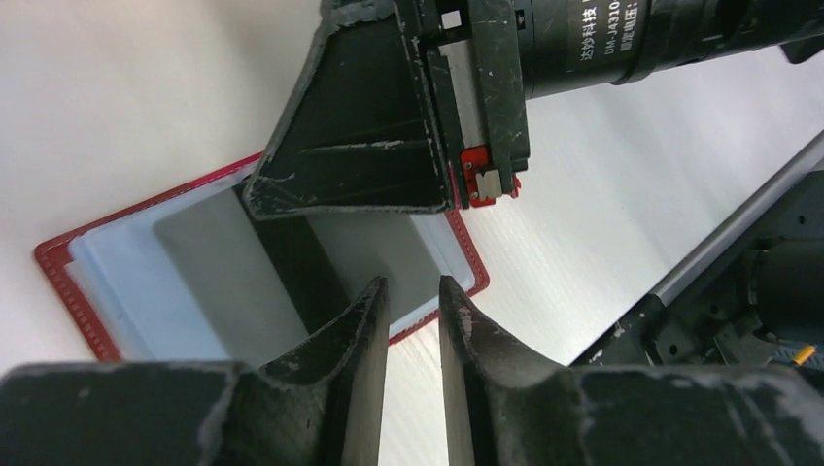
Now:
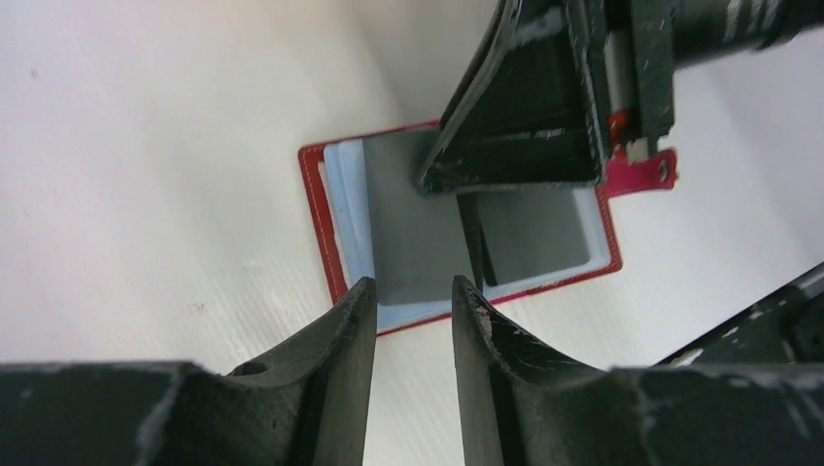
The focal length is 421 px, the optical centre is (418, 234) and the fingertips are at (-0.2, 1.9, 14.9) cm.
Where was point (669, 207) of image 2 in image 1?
[523, 218]
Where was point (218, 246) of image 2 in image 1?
out of view
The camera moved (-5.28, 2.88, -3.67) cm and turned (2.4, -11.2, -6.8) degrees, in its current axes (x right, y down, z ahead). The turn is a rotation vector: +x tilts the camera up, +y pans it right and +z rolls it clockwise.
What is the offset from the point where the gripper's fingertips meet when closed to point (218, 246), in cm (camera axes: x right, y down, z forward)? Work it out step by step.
Match in image 1: out of view, so can't triangulate
Depth ≈ 20.9 cm
Right of the camera = (x − centre x) × depth / focal length = (218 − 418) × 20.9 / 421 = -9.9 cm
Down from the camera = (y − centre y) × depth / focal length = (246 − 234) × 20.9 / 421 = 0.6 cm
Offset = (right, down, depth) − fingertips = (-9.9, 0.6, 20.9) − (-0.2, 1.9, 14.9) = (-9.7, -1.3, 6.0) cm
Would the fingertips close on that exact spot? no
